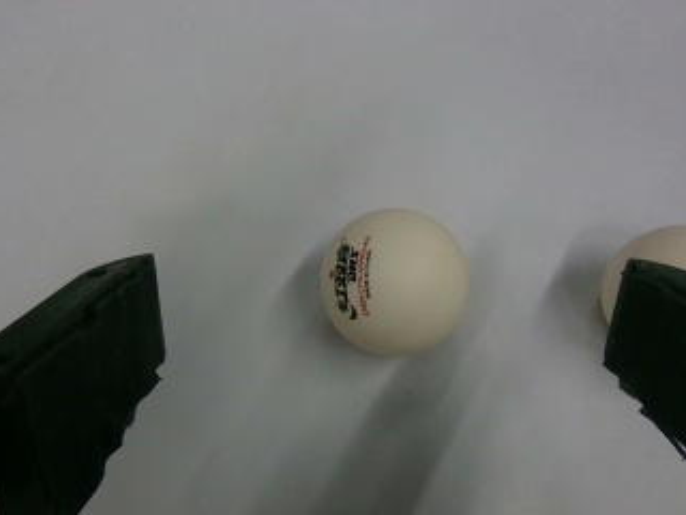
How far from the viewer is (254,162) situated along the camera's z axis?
0.165 m

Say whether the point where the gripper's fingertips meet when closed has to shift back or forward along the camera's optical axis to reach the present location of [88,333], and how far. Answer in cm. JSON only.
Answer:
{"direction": "back", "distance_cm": 5.5}

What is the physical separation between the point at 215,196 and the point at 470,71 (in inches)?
4.44

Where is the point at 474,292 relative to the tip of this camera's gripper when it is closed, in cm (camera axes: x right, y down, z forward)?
(3.3, 0.4, 3.6)

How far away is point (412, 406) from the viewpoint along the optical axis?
0.134 metres

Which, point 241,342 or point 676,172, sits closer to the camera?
point 241,342

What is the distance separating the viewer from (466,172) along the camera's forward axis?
0.550 feet

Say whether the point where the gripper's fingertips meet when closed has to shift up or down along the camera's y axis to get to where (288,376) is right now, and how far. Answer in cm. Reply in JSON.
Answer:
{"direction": "down", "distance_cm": 2.7}

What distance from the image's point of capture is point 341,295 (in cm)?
11.4

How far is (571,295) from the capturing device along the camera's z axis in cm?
15.1

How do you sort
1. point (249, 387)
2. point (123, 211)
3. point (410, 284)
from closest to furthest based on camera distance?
point (410, 284), point (249, 387), point (123, 211)

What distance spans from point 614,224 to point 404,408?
99mm

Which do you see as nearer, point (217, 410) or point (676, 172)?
point (217, 410)

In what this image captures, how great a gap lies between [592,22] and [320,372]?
7.48 inches

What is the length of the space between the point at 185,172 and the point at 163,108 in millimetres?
31

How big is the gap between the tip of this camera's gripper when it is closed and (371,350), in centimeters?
1.9

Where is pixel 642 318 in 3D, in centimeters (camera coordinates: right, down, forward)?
(4.8, 1.0, 7.4)

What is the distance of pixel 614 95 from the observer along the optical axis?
186 mm

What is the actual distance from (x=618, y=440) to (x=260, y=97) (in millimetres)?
164

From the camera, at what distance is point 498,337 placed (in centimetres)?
14.4

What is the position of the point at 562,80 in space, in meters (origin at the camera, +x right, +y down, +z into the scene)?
(0.089, -0.072, 0.188)

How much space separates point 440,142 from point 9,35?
0.175m

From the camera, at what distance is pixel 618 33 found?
0.656ft

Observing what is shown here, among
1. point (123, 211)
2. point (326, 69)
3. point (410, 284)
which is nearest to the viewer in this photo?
point (410, 284)

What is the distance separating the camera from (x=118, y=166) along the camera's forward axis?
162mm

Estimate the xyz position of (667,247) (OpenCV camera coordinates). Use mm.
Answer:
(85, -3, 121)
